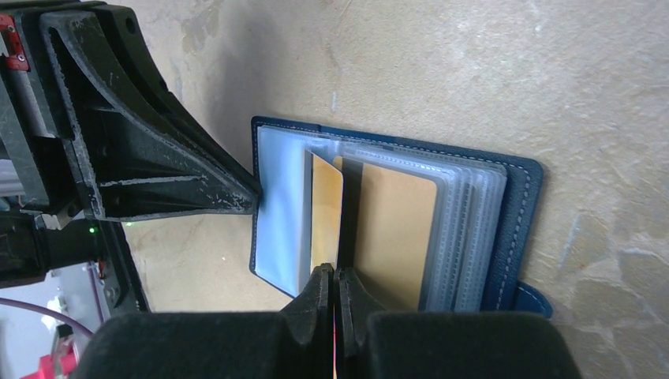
The distance from the camera to pixel (434, 30) is 0.129 m.
Of the gold card located at (327, 208) and pixel (520, 336), the one in front from the camera's view is pixel (520, 336).
Pixel (552, 289) sits 0.113 m from the camera.
